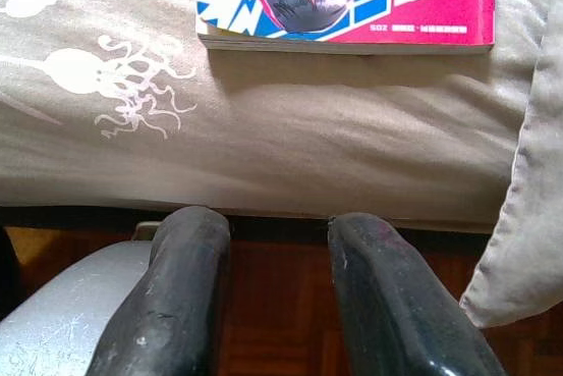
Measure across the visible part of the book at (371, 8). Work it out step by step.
True size ≈ 14.7 cm
Endpoints: (196, 8), (494, 8)
Size in the image = 494 - 196 = 298 px
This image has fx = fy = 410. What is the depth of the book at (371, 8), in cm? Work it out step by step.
Distance from the camera = focal length · true size / size in the image = 410 · 14.7 / 298 = 20.2 cm
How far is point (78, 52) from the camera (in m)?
0.21
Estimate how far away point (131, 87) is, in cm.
21.0
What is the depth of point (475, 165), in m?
0.23
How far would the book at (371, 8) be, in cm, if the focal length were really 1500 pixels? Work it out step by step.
Distance from the camera = focal length · true size / size in the image = 1500 · 14.7 / 298 = 74.0 cm
